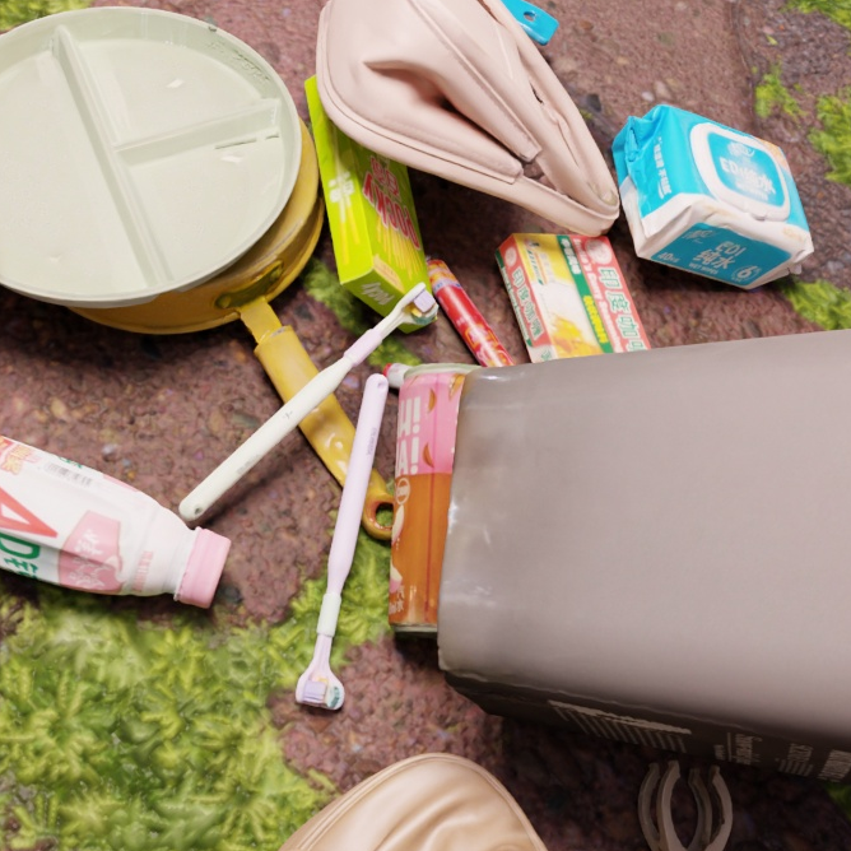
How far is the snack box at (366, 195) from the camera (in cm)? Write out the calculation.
Opposite edges: (314, 78), (355, 296)
True size ≈ 14.0 cm
Size in pixels = √((355 - 314)² + (296 - 78)²) = 222 px
Focal length ≈ 1170 px
Distance from the camera = focal length × true size / size in pixels = 1170 × 14.0 / 222 = 73.8 cm
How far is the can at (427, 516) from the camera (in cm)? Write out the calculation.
Opposite edges: (441, 364), (397, 630)
True size ≈ 15.0 cm
Size in pixels = √((441 - 397)² + (630 - 364)²) = 270 px
Distance from the camera = focal length × true size / size in pixels = 1170 × 15.0 / 270 = 65.0 cm
